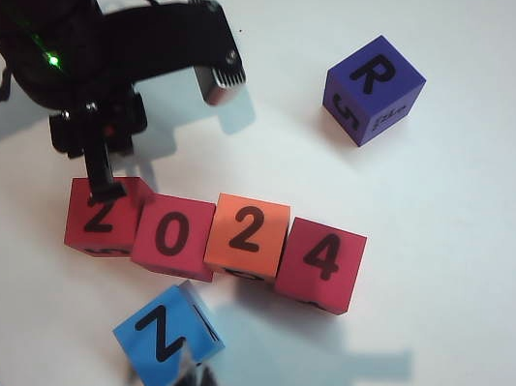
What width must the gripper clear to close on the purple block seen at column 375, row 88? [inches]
2.7 inches
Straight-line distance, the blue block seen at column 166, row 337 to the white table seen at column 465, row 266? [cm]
22.3 centimeters
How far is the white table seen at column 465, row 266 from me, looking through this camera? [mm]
329 millimeters
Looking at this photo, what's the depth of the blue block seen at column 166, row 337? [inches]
11.2 inches
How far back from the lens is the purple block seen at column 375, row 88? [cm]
32.1 centimeters
